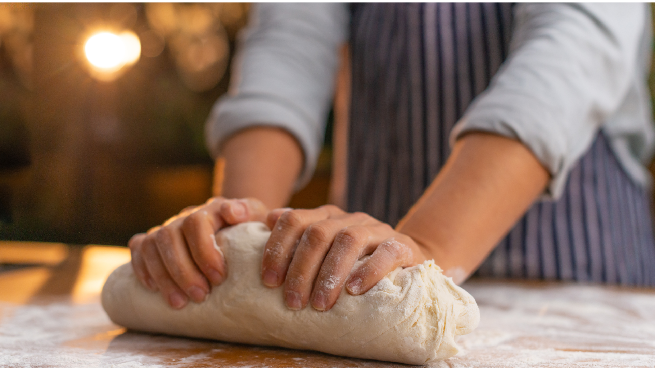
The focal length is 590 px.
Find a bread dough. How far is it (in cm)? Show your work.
Position in the image: (340, 330)
Opposite edges: (102, 296), (477, 322)
Apparent size = √((477 − 102)² + (322 − 296)²) = 376 px
Actual size ≈ 31.9 cm
Distance from the camera = focal length × actual size / apparent size = 590 × 31.9 / 376 = 50.1 cm
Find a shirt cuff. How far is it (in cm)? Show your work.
Position in the image: (524, 135)
Opposite edges: (470, 112), (570, 168)
Apparent size = √((570 − 470)² + (168 − 112)²) = 115 px
Actual size ≈ 11.9 cm
Distance from the camera = focal length × actual size / apparent size = 590 × 11.9 / 115 = 61.1 cm
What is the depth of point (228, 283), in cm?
54.5
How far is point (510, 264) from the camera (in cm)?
87.5
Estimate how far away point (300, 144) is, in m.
0.852
